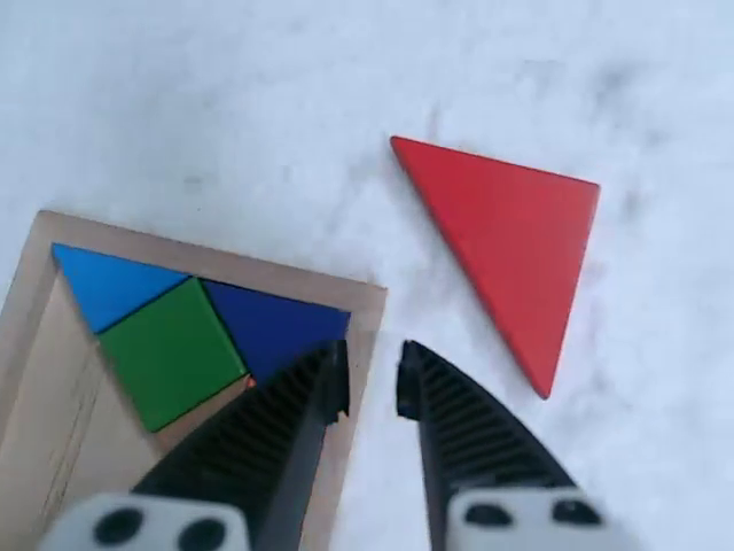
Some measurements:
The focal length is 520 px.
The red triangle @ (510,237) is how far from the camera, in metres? I'd say 0.168 metres.
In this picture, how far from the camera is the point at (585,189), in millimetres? The camera is 170 millimetres from the point at (585,189).
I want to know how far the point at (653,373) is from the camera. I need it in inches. Estimated at 6.6 inches.
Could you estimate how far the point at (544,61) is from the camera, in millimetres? 187 millimetres from the camera.
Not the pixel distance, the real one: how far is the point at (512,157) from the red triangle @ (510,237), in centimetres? About 3.2 centimetres, straight-line.
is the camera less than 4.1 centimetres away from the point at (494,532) no
